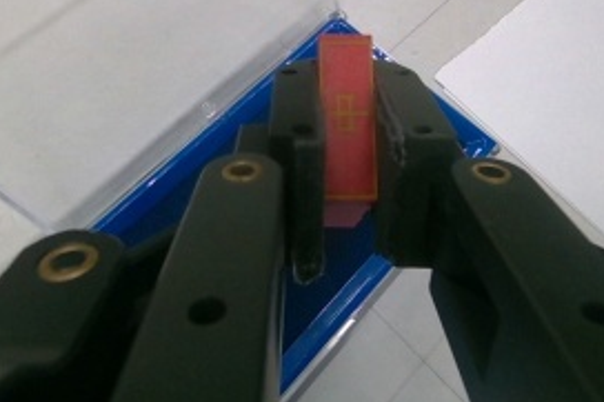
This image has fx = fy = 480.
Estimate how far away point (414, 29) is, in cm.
21.9
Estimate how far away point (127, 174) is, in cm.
18.6
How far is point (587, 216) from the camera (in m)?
0.190
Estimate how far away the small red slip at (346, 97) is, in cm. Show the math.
Actual size ≈ 3.7 cm
Edge pixels: (345, 36), (350, 200)
Size in pixels = √((350 − 345)² + (200 − 36)²) = 164 px
Distance from the camera = focal length × actual size ÷ size in pixels = 480 × 3.7 ÷ 164 = 10.8 cm
